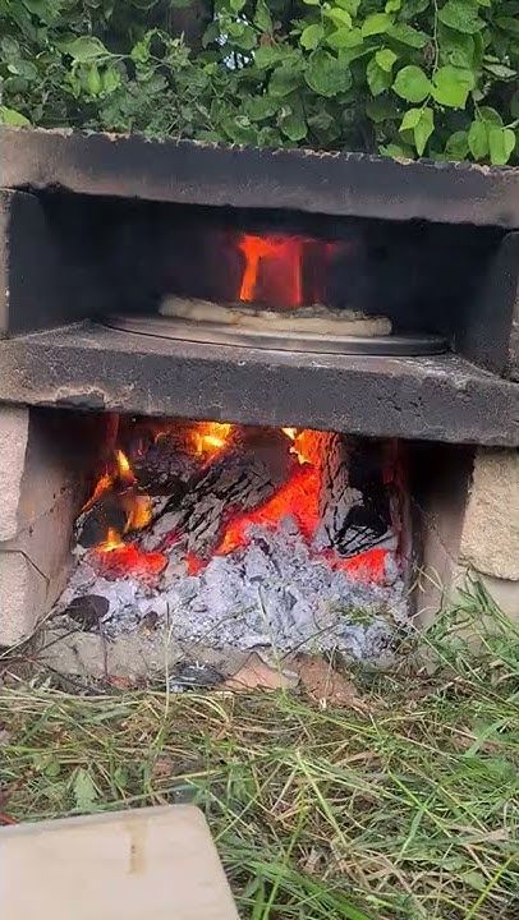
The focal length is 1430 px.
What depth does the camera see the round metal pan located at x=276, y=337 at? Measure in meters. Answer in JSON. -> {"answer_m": 1.54}
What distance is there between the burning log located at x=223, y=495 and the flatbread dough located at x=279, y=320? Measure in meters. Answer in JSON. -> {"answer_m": 0.25}
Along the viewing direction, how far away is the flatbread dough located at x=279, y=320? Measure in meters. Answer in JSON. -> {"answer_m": 1.58}
